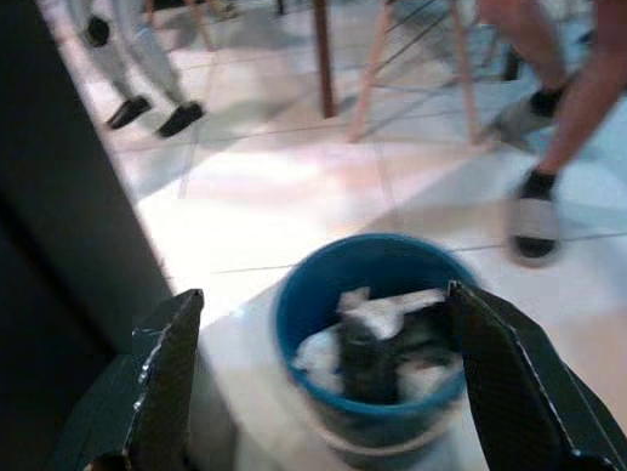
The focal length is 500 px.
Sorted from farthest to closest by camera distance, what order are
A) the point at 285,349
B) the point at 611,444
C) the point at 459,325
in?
the point at 285,349 → the point at 459,325 → the point at 611,444

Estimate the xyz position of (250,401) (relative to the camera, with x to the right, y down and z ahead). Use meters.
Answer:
(-0.114, 0.297, 0.895)

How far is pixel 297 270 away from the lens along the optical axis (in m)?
0.733

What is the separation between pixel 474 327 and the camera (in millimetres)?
101

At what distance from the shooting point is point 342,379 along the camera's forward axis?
2.422ft

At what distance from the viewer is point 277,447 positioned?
0.843 m

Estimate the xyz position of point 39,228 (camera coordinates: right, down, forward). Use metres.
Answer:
(-0.187, -0.004, 0.330)

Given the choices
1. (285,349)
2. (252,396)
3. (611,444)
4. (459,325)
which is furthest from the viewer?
(252,396)

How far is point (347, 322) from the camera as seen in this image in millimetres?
755

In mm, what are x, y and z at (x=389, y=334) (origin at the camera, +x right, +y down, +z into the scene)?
(110, 144, 736)

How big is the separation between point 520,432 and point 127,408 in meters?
0.062

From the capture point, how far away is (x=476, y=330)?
0.100 metres

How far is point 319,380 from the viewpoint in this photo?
2.457 ft

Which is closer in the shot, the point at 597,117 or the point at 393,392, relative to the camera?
the point at 393,392

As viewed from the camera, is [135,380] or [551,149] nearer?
[135,380]

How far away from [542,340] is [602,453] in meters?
0.021

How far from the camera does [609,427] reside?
0.244 feet

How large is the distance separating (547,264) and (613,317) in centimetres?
15.4

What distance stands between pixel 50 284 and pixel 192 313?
0.282 m

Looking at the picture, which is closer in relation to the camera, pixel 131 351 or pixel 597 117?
pixel 131 351

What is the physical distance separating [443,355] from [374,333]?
0.104m

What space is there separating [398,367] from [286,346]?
0.171 m

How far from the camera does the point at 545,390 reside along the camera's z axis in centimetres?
7.8
